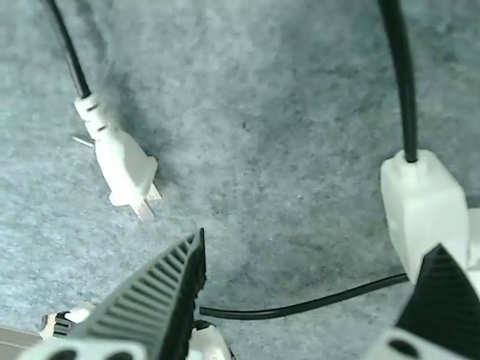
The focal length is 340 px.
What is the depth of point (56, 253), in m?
0.188
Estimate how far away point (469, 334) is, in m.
0.073
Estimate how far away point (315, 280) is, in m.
0.188
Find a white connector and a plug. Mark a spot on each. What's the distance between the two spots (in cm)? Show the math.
White connector: pixel (129, 170), depth: about 11.9 cm
Plug: pixel (424, 199), depth: about 11.0 cm
Gap in the image plane: about 9.9 cm
Depth gap = 11.9 - 11.0 = 0.9 cm
Straight-line distance = sqrt(gap in the image plane^2 + depth gap^2) = sqrt(9.9^2 + 0.9^2) = 9.9 cm
